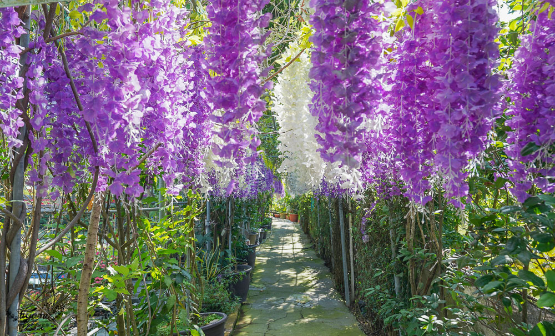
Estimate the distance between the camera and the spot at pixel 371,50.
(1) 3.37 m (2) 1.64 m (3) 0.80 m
1

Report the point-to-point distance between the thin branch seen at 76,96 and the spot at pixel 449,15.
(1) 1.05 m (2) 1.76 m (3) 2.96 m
3

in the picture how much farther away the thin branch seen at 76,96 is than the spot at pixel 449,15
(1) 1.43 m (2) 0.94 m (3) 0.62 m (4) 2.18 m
3

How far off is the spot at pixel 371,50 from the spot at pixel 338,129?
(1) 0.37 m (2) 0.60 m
2

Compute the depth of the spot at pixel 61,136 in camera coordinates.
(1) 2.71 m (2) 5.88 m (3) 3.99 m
3

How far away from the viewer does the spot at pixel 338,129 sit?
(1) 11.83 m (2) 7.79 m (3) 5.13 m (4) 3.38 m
4

